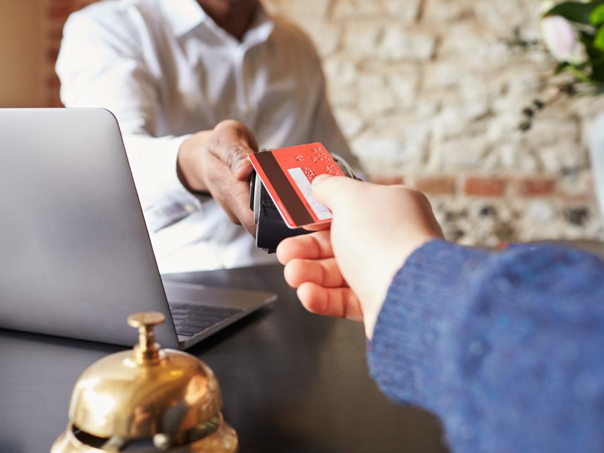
Q1. Tell me the distance from the viewpoint to the blue sweater cuff seen at <421, 319>. [metres]
A1. ~0.536m

Q2. The laptop keyboard: more than 0.36m from the lens or not?
A2. yes

Q3. Next: depth of the surface at <111, 46> minus depth of the surface at <111, 245>. [metres]
A3. ~0.453m

Q4. How distant is the laptop keyboard seen at <197, 317> from the red credit card seen at <296, 180> (metres)?
A4. ~0.155m

Q5. What's the straight distance from the blue sweater cuff seen at <421, 319> over to the surface at <70, 297> (metres)?
A5. ~0.276m

